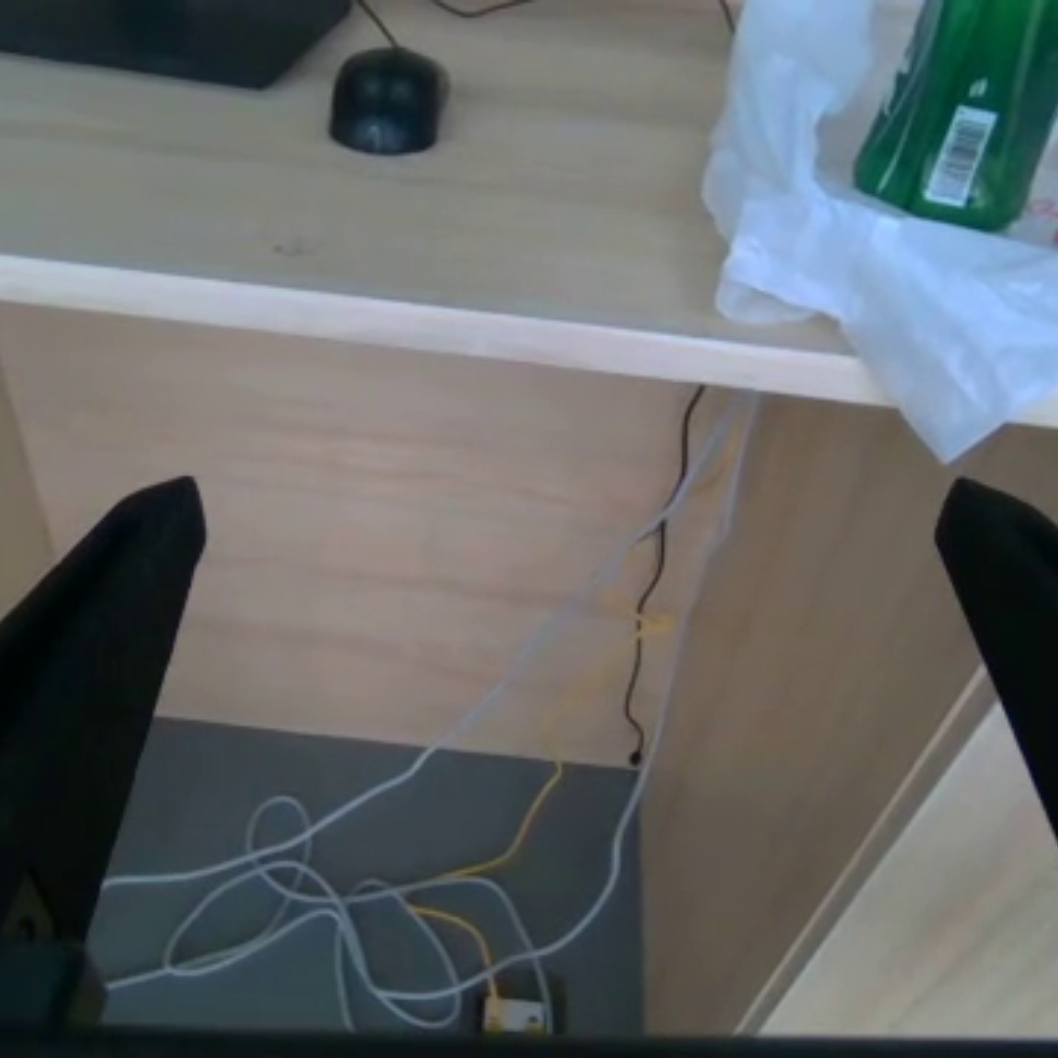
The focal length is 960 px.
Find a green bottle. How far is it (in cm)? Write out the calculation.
Position in the image: (950, 157)
Opposite edges: (902, 66), (1050, 124)
Apparent span = √((1050 - 902)² + (124 - 66)²) = 159 px
Actual span ≈ 5.8 cm
Depth = focal length · actual span / apparent span = 960 · 5.8 / 159 = 35.0 cm
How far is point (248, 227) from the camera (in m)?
0.356
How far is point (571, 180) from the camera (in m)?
0.419
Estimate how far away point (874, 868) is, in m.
0.552
